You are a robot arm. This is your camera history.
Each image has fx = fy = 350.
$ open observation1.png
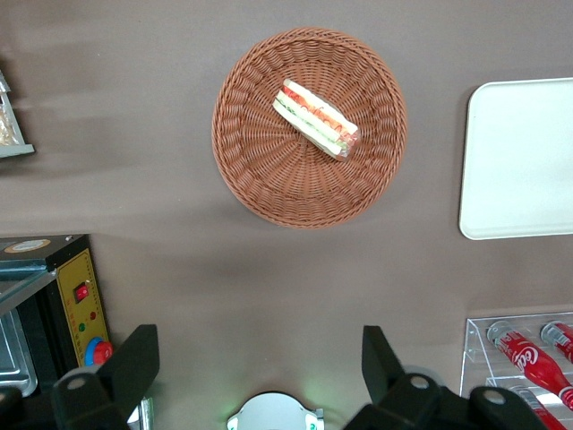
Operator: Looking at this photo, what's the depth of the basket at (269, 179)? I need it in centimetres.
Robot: 58.2 centimetres
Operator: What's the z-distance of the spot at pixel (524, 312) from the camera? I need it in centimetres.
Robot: 67.6 centimetres
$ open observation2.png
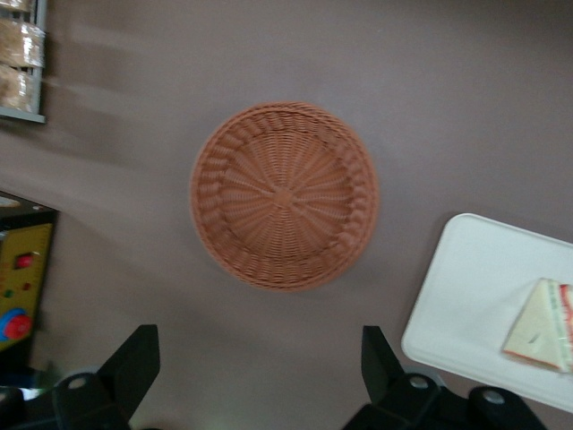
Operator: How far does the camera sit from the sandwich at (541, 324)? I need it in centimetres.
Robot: 56.7 centimetres
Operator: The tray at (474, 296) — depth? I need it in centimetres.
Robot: 57.2 centimetres
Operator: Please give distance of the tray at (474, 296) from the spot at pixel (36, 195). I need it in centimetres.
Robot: 79.2 centimetres
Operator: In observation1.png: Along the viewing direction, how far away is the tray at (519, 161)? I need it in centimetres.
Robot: 59.4 centimetres
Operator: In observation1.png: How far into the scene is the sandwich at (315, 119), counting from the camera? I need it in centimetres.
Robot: 47.5 centimetres
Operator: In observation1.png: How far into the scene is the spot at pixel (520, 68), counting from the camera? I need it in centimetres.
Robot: 55.4 centimetres
